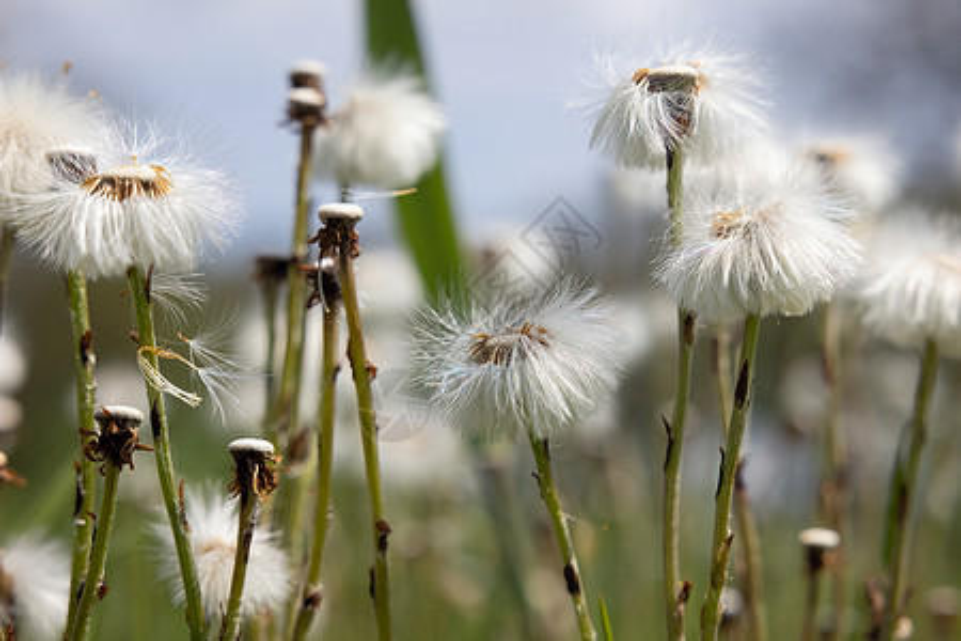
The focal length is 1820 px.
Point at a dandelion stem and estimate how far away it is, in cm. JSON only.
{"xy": [84, 434], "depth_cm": 31.4}
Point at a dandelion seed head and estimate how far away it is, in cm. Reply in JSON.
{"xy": [520, 360], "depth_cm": 33.2}
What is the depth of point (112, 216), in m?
0.320
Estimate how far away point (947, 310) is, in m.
0.394
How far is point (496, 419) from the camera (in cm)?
33.0
